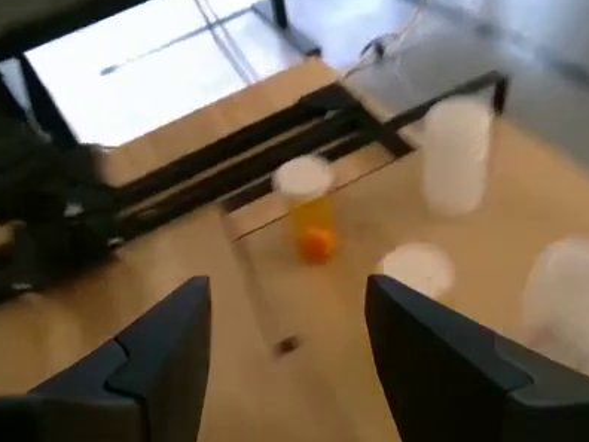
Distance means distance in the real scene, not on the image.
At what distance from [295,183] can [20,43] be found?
26.04 inches

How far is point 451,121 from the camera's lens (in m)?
0.254

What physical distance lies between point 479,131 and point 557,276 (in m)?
0.091

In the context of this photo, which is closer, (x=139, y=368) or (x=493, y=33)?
(x=139, y=368)

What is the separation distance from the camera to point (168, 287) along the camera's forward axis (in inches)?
18.55

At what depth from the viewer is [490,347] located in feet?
0.243

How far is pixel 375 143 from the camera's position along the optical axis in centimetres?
55.7

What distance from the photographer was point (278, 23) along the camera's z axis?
257.1 cm

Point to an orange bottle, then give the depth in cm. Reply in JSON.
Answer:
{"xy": [308, 222], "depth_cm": 25.9}

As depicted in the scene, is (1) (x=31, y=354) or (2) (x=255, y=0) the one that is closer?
(1) (x=31, y=354)

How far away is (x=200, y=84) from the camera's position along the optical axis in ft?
7.780

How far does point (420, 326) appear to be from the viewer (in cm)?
8.2

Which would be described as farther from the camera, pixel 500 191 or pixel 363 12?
pixel 363 12

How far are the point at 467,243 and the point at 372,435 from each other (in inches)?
4.62

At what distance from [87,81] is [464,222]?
275.0 cm

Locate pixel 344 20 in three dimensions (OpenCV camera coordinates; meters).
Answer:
(0.254, -1.048, 2.521)

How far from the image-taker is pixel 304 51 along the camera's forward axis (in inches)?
93.86

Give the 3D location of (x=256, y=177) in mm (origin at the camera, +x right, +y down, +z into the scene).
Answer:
(-45, -50, 554)
